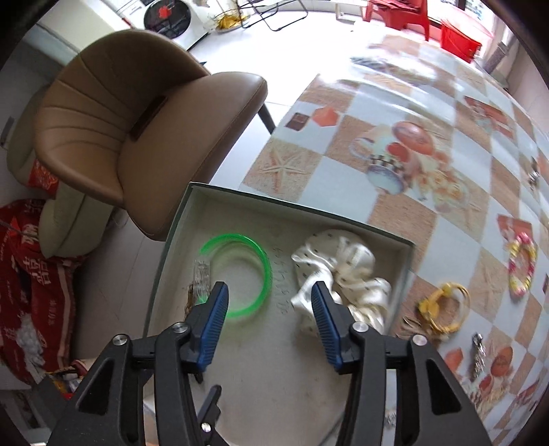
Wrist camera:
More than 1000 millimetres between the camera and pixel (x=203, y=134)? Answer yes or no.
no
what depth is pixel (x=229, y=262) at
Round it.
The camera is 20 centimetres from pixel (x=229, y=262).
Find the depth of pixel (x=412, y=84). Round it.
Looks like 18 centimetres.
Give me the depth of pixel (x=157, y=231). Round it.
I'd estimate 41 centimetres.
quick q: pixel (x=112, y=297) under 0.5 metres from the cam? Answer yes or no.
no
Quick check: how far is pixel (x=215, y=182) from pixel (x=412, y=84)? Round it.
About 85 centimetres, straight-line.
